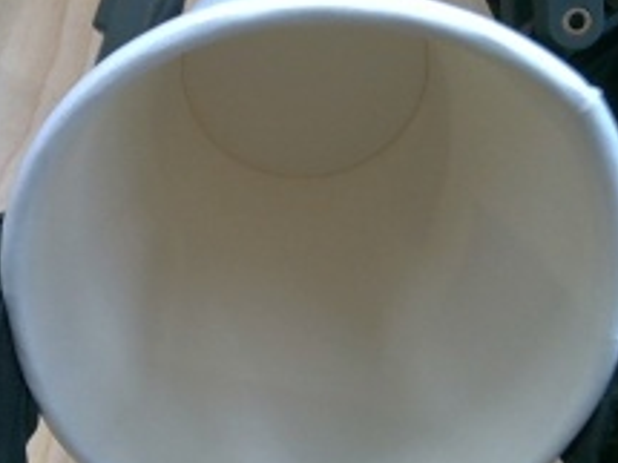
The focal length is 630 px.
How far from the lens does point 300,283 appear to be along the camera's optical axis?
0.123 metres

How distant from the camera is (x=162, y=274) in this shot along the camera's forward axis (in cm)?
10.8

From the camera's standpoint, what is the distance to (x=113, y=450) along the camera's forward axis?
0.268ft

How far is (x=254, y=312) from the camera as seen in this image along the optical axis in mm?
116

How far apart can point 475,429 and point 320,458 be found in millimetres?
22

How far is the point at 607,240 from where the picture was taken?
7.5 centimetres

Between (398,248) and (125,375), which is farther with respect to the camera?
(398,248)

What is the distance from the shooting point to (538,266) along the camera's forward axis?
8.7cm

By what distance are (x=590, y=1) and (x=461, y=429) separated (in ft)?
0.264

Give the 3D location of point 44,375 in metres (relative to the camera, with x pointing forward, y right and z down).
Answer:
(0.075, -0.034, 0.018)

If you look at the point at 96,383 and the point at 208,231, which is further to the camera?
the point at 208,231

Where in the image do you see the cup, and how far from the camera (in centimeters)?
(314, 277), 12.3 centimeters

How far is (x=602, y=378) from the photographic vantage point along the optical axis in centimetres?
7.8

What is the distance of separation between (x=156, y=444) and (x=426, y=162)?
2.66 inches

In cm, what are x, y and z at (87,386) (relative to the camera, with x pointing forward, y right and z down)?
(8.2, -3.0, 2.1)

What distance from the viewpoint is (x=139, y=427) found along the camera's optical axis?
0.087 m

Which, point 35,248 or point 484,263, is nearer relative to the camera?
point 35,248

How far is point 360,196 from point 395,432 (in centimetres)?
5.5
